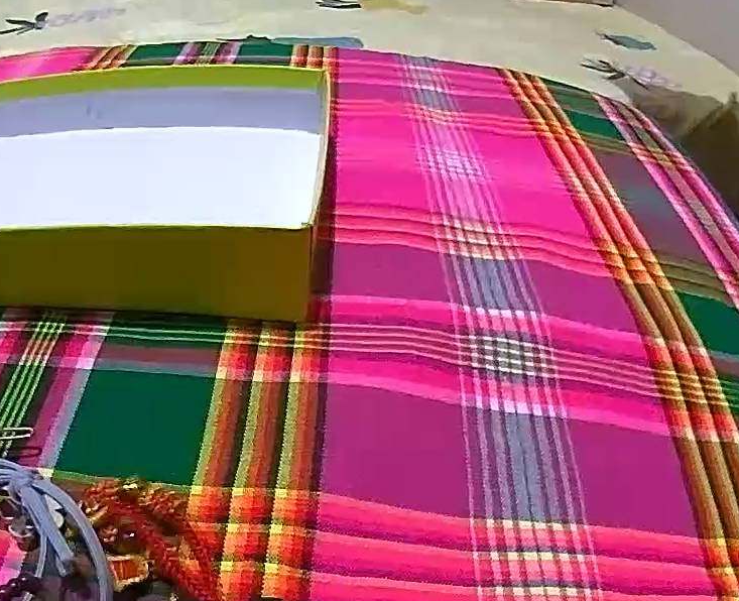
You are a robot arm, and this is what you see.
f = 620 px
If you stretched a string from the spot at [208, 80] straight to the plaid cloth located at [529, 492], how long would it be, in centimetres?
23.7 cm.

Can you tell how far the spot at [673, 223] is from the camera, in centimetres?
28.9 cm.

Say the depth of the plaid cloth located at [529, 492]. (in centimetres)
15.4 cm.

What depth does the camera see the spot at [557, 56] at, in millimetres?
820 mm.

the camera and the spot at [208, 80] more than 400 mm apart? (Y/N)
N.

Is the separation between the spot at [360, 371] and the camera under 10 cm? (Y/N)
N.

